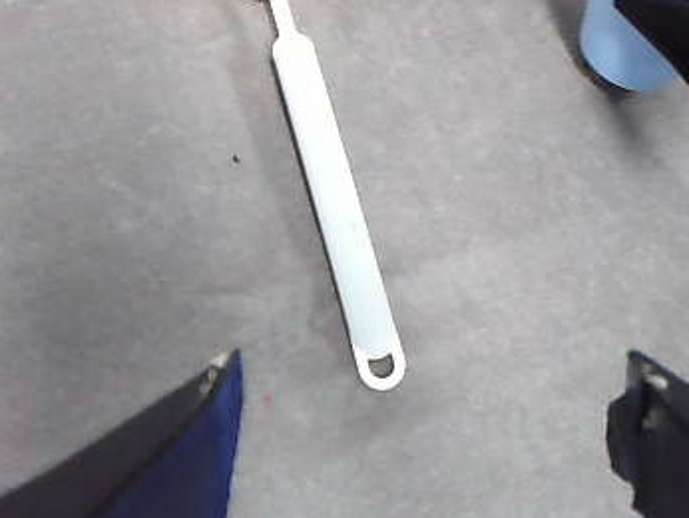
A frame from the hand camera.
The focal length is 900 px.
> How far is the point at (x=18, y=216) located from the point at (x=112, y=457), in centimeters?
29.4 centimeters
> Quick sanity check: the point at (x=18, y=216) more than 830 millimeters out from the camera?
no
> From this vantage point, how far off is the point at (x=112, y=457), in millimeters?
103 millimeters
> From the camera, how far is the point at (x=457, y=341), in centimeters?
38.3 centimeters
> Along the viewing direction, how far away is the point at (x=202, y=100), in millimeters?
412 millimeters
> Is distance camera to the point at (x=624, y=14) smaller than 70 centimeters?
yes
